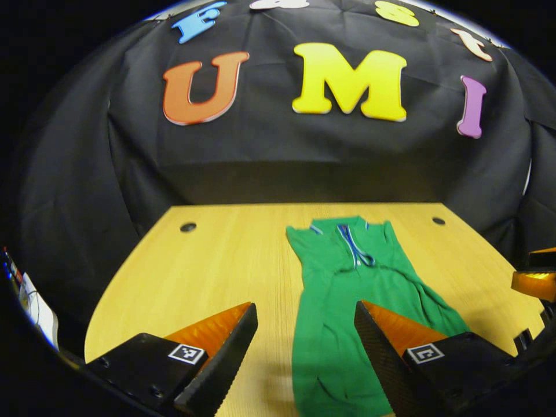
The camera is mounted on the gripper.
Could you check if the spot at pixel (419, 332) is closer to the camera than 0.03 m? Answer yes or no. no
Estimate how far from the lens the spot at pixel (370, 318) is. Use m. 0.090 m
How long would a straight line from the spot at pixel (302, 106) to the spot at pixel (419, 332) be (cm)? 56.0 cm
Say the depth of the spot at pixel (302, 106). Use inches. 17.4 in
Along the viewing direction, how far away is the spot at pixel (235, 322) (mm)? 94 mm
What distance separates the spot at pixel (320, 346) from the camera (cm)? 20.6 cm
